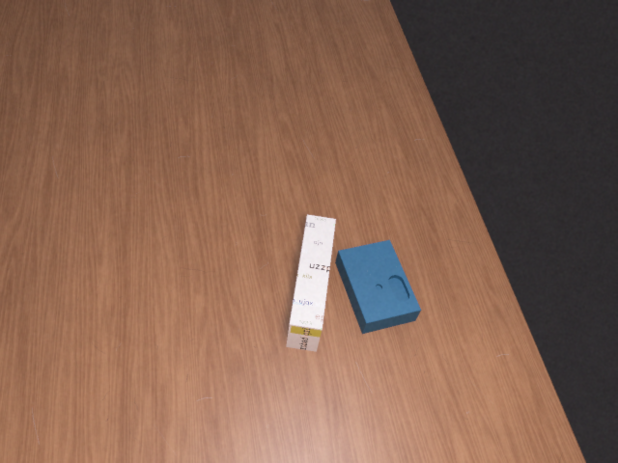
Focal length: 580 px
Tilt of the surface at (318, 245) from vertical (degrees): 90°
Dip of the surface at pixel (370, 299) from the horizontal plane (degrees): 0°
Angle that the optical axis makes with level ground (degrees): 55°
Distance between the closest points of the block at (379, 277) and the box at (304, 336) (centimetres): 1 centimeter
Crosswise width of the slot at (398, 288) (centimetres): 2 centimeters
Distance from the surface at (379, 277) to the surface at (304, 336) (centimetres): 12 centimeters
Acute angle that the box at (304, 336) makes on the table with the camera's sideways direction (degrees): 83°
